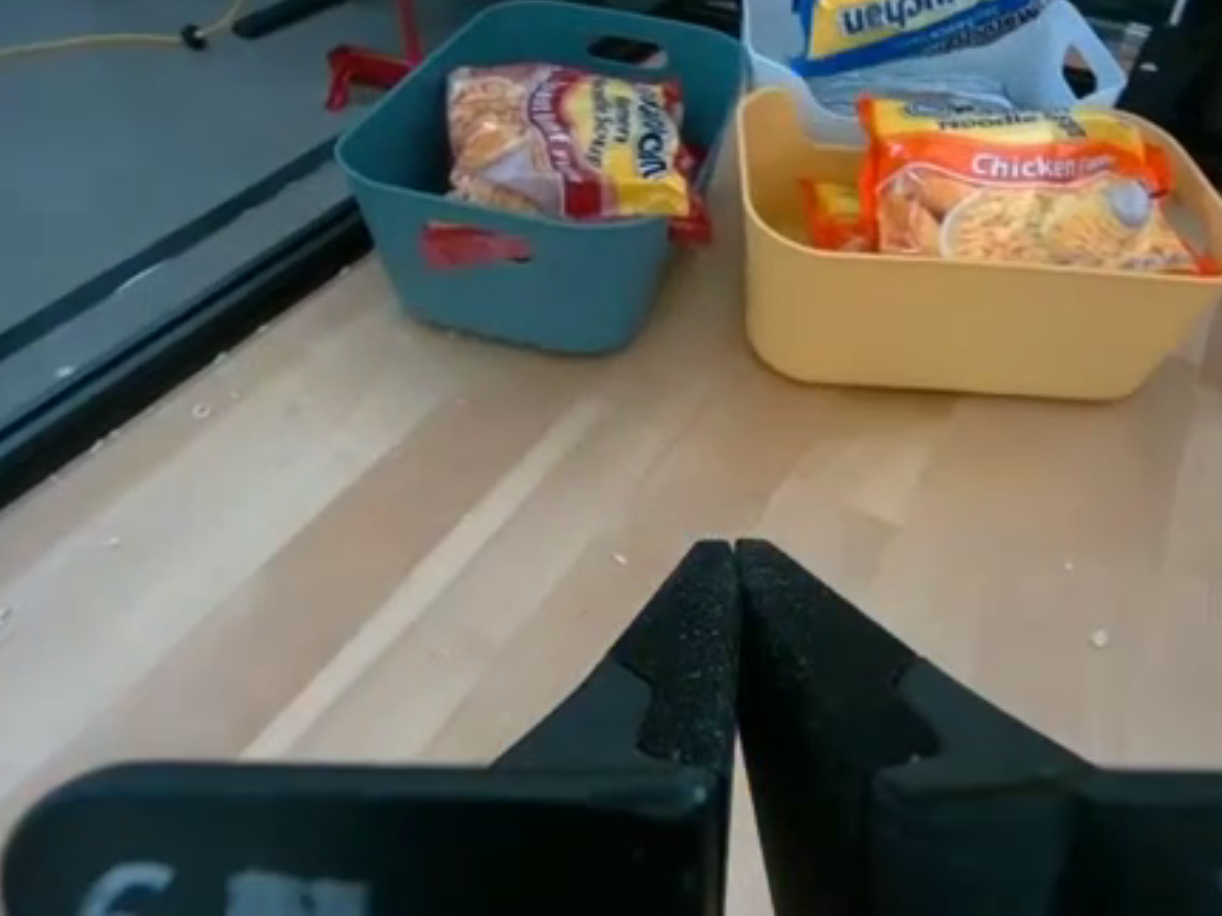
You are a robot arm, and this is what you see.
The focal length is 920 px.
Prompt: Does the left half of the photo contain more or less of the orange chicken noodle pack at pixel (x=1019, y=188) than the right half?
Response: less

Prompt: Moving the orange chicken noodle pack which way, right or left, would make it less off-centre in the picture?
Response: left

